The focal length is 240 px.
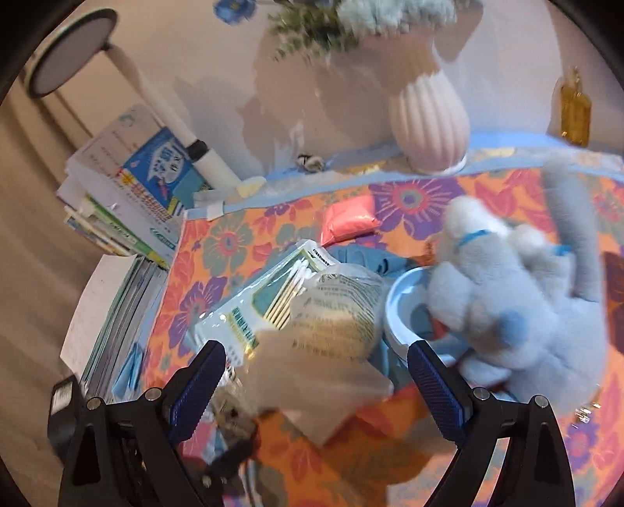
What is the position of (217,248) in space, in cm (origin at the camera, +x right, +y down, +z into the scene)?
(-14.0, -4.0, 32.4)

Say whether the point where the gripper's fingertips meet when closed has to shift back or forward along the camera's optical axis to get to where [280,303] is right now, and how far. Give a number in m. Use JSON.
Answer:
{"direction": "forward", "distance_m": 0.056}

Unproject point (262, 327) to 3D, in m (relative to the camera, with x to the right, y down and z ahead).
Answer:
(-0.040, 0.040, 0.178)

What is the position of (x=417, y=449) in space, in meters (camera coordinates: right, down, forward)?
(0.063, 0.107, 0.110)

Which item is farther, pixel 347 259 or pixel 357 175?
pixel 357 175

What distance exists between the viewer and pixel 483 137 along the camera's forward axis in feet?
0.77

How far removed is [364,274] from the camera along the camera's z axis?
16.0 centimetres

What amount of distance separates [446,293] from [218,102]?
1.409ft

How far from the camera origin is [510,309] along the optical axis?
2.87 inches

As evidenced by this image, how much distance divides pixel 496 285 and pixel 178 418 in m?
0.13

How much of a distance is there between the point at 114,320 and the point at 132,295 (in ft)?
0.20

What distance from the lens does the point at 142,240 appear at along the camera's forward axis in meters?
0.34

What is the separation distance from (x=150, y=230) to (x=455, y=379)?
45.8cm

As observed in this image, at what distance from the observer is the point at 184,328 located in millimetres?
274

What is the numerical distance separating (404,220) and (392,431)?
179 millimetres

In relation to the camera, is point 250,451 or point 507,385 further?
point 250,451

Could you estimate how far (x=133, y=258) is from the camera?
0.37 m

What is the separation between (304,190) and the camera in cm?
31.3

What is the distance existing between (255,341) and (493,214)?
0.23m

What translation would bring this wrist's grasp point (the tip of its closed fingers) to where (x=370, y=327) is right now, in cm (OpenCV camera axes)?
(3.1, -0.7, 0.5)

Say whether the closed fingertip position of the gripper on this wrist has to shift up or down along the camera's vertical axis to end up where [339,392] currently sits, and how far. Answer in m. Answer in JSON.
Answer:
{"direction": "down", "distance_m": 0.030}

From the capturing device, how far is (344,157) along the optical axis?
1.126 feet

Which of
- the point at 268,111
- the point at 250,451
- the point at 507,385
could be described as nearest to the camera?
the point at 507,385

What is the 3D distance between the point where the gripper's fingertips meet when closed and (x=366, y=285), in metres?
0.05

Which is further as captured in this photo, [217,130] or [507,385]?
[217,130]

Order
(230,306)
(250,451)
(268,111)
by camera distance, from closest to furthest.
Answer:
(250,451)
(230,306)
(268,111)

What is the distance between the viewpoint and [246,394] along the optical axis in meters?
0.16
